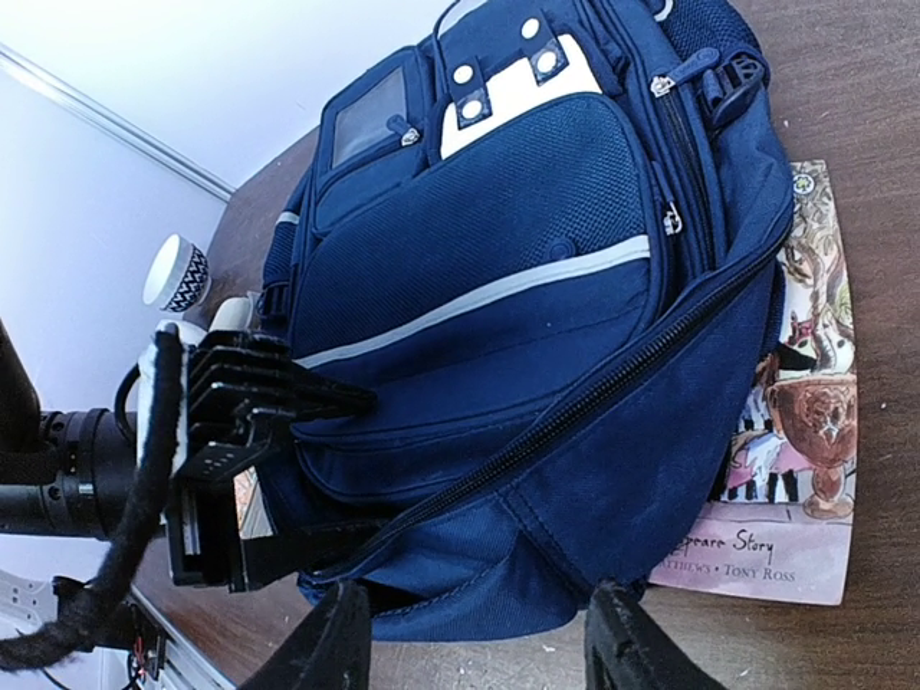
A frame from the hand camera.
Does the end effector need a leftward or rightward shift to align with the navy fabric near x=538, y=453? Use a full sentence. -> The lateral correction needed for the navy fabric near x=538, y=453 is to the right.
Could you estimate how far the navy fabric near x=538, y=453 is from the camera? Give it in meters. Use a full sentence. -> The range from the camera to the navy fabric near x=538, y=453 is 0.145 metres.
